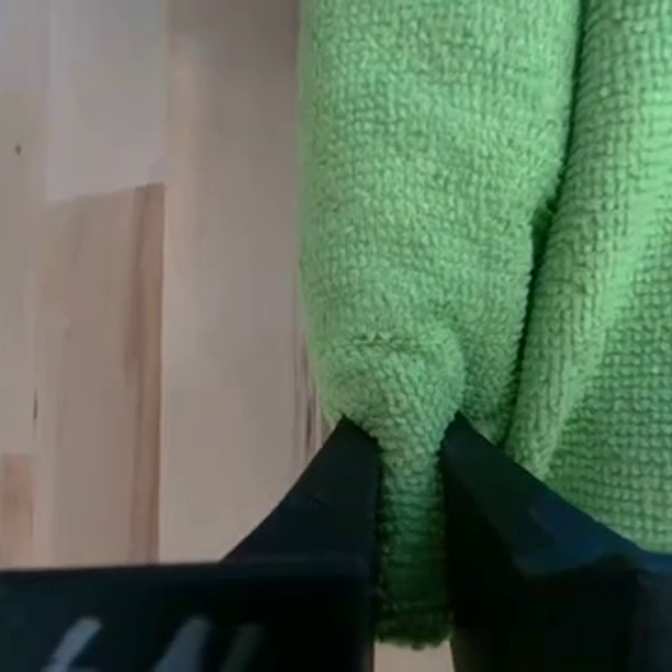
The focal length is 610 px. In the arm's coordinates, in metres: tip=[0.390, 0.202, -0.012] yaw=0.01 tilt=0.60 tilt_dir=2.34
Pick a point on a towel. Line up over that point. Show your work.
Towel: at (404, 381)
Spot straight below the gripper: (401, 440)
Error right in the image ≈ 0.003 m
Error up in the image ≈ 0.011 m
Image right, in the arm's axes = (cos(yaw), sin(yaw)) = (cos(0.01), sin(0.01)) = (1.000, 0.010)
Image up, in the arm's axes = (-sin(yaw), cos(yaw)) = (-0.010, 1.000)
Move = error right × image right + error up × image up = 0.003 × (1.000, 0.010) + 0.011 × (-0.010, 1.000) = (0.003, 0.011) m
Target = tip + move = (0.390, 0.202) + (0.003, 0.011) = (0.393, 0.213) m
Distance to move = √(0.003² + 0.011²) = 0.011 m
Lined up to begin with (within 0.02 m)? 0.011 < 0.02, so yes
